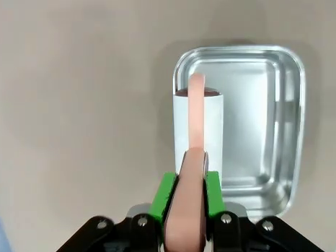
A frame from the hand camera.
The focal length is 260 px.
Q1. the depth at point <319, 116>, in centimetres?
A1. 28.3 cm

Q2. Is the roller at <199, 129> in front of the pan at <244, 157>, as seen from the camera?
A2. yes

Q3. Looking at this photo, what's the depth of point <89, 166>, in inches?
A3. 13.4 in

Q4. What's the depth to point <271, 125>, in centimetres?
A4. 29.5 cm

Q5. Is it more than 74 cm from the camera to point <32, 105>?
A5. no

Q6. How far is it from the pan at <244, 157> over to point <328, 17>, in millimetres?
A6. 202 mm

